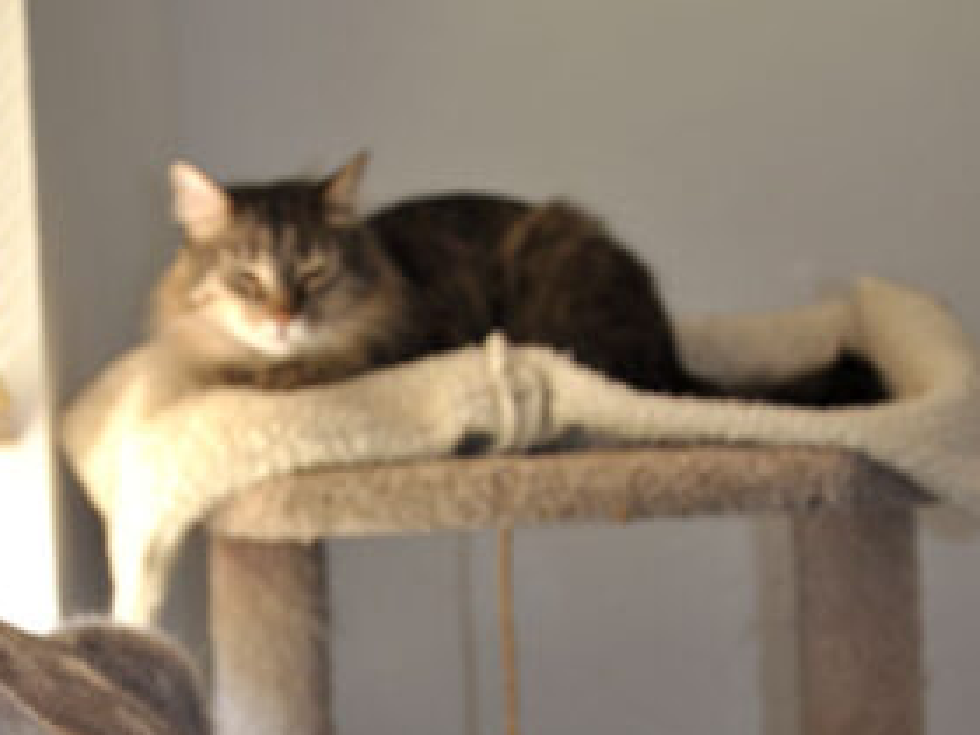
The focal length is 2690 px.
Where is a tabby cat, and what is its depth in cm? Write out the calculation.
Location: (414, 288)
Edges: (176, 260), (869, 365)
Span in pixels = sqrt((869 - 176)**2 + (365 - 260)**2) = 701 px
Physical span ~ 46.9 cm
Distance = focal length * physical span / span in pixels = 2690 * 46.9 / 701 = 180.0 cm
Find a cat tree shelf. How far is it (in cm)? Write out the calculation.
Location: (547, 488)
Edges: (218, 516), (904, 481)
Span in pixels = sqrt((904 - 218)**2 + (516 - 481)**2) = 687 px
Physical span ~ 40.3 cm
Distance = focal length * physical span / span in pixels = 2690 * 40.3 / 687 = 157.8 cm
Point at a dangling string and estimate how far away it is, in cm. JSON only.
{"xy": [509, 673], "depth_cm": 183.8}
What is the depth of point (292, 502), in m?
1.600
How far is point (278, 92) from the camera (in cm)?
210.7
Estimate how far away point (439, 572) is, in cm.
214.2
